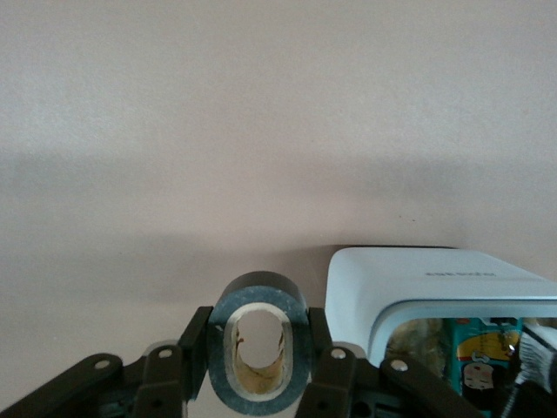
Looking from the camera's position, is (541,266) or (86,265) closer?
(86,265)

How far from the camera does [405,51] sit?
263 millimetres

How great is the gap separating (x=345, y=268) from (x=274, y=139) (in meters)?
0.11

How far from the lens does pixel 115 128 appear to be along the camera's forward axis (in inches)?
10.00

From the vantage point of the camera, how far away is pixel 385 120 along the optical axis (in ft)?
0.89

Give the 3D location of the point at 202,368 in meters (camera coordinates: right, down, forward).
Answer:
(-0.032, 0.064, 0.137)

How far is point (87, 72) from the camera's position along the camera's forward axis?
24.5cm

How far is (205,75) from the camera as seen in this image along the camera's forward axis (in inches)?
9.94

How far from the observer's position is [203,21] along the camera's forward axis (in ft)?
0.80

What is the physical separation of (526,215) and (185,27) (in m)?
0.33

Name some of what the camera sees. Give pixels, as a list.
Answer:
- tape ring [257, 346]

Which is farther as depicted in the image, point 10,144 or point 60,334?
point 60,334

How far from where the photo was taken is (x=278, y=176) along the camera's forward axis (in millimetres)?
272

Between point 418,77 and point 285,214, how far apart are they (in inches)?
6.01

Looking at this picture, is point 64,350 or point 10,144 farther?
point 64,350

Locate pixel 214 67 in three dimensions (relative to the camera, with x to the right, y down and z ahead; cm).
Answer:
(-5.0, -10.9, 25.2)

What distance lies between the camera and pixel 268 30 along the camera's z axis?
0.25 metres

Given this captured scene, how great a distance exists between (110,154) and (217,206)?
0.296 feet
